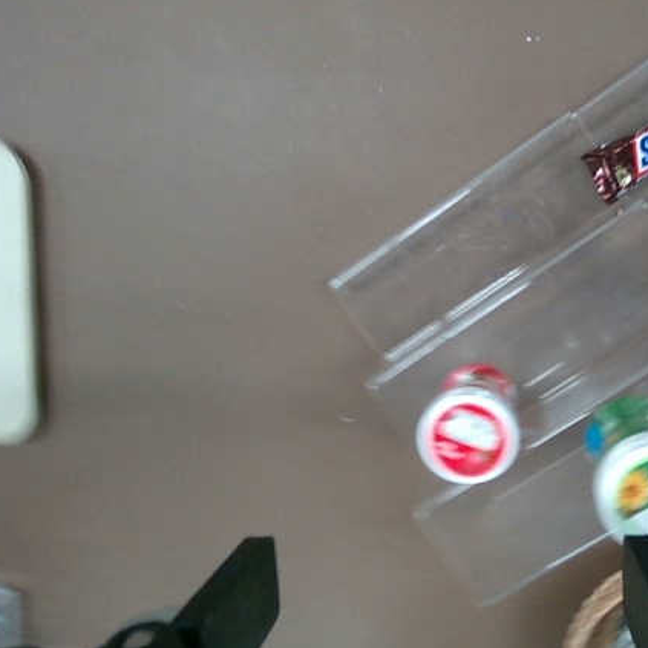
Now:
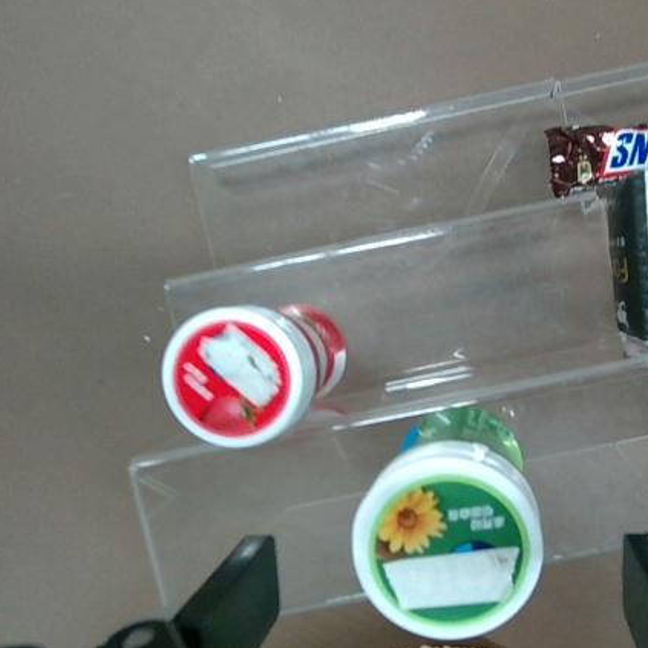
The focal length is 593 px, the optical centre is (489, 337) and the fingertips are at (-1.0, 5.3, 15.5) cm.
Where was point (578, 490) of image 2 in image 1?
out of view
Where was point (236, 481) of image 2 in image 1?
[488, 500]
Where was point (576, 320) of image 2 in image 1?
out of view
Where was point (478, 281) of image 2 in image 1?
[581, 298]
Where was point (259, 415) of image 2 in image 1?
[494, 456]
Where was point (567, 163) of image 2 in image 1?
[606, 174]
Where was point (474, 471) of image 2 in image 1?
out of view
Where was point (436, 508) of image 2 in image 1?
[643, 480]
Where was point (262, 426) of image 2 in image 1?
[497, 462]
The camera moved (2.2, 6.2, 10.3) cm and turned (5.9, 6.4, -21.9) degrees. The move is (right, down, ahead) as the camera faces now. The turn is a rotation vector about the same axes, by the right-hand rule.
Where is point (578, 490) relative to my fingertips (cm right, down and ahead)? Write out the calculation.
Same point in image 1: out of view, so can't triangulate
Depth ≈ 25.7 cm
Right of the camera = (x - centre x) · depth / focal length = (578 - 489) · 25.7 / 593 = 3.9 cm
Down from the camera = (y - centre y) · depth / focal length = (490 - 337) · 25.7 / 593 = 6.6 cm
From the fingertips = (right, down, depth) - fingertips = (3.9, 6.6, 25.7) - (-1.0, 5.3, 15.5) = (4.9, 1.3, 10.2) cm
Would closing now pinch that exact spot? no
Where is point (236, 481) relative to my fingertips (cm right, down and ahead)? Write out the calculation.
Same point in image 1: (488, 500)
Lens distortion: small
With the camera's turn undone = (488, 500) rotated by (-5.9, -6.4, 21.9) degrees = (346, 543)
Parallax in x = 346 - 236 = 110 px
Pixels from centre = 346 - 489 = -143 px
Depth = (focal length · move right - pixels from centre · move ahead) / parallax = (593 · 2.2 - (-143) · 10.3) / 110 = (1304.6 - (-1472.9)) / 110 = 2777.5 / 110 = 25.2 cm
Right of the camera ≈ -10.9 cm
Down from the camera ≈ 6.2 cm
From the fingertips = (right, down, depth) - fingertips = (-10.9, 6.2, 25.2) - (-1.0, 5.3, 15.5) = (-9.9, 0.9, 9.7) cm
Would closing now pinch that exact spot? no
